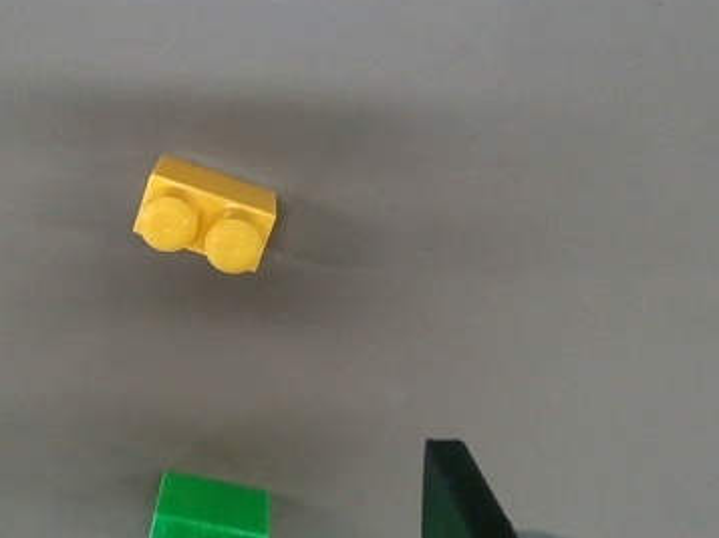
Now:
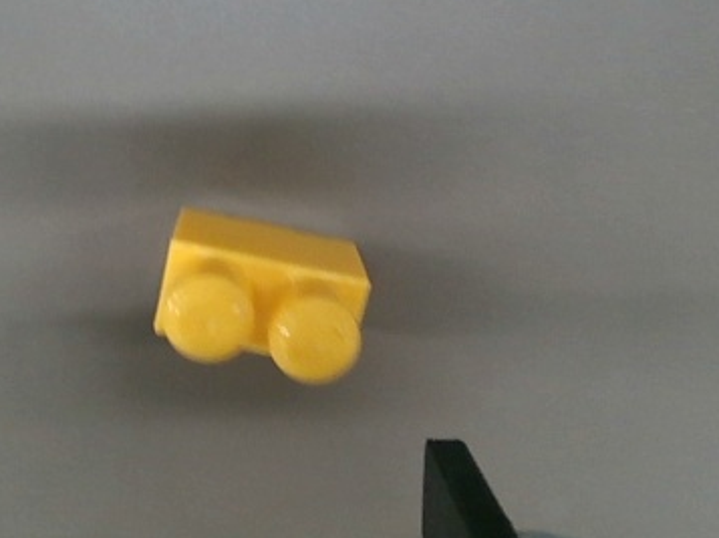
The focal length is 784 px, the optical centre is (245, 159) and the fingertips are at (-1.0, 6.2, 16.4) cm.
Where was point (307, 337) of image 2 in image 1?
[228, 244]
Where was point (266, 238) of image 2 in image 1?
[215, 181]
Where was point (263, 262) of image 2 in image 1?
[209, 195]
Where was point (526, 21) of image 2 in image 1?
[409, 51]
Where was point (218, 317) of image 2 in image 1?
[174, 225]
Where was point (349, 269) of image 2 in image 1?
[266, 206]
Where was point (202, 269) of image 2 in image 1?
[169, 194]
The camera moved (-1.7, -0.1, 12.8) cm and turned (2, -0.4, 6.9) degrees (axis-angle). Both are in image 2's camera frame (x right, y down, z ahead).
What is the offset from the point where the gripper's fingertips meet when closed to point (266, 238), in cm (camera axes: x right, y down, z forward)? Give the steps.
Same point in image 1: (215, 181)
Lens distortion: small
Corrected for the turn = (215, 181) rotated by (-2, 0.4, -6.9) degrees = (225, 211)
Parallax in x = 225 - 266 = -41 px
Pixels from centre = 225 - 245 = -20 px
Depth = (focal length * move right - pixels from centre * move ahead) / parallax = (784 * (-1.7) - (-20) * 12.8) / (-41) = (-1332.8 - (-256)) / (-41) = -1076.8 / (-41) = 26.3 cm
Right of the camera = (x - centre x) * depth / focal length = (266 - 245) * 26.3 / 784 = 0.7 cm
Down from the camera = (y - centre y) * depth / focal length = (238 - 159) * 26.3 / 784 = 2.7 cm
Offset = (right, down, depth) - fingertips = (0.7, 2.7, 26.3) - (-1.0, 6.2, 16.4) = (1.7, -3.5, 9.9) cm
Between the fingers? no
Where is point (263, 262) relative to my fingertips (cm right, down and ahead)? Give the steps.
Same point in image 1: (209, 195)
Lens distortion: small
Corrected for the turn = (209, 195) rotated by (-2, 0.4, -6.9) degrees = (221, 226)
Parallax in x = 221 - 263 = -42 px
Pixels from centre = 221 - 245 = -24 px
Depth = (focal length * move right - pixels from centre * move ahead) / parallax = (784 * (-1.7) - (-24) * 12.8) / (-42) = (-1332.8 - (-307.2)) / (-42) = -1025.6 / (-42) = 24.4 cm
Right of the camera = (x - centre x) * depth / focal length = (263 - 245) * 24.4 / 784 = 0.6 cm
Down from the camera = (y - centre y) * depth / focal length = (262 - 159) * 24.4 / 784 = 3.2 cm
Offset = (right, down, depth) - fingertips = (0.6, 3.2, 24.4) - (-1.0, 6.2, 16.4) = (1.6, -3.0, 8.0) cm
Between the fingers? no
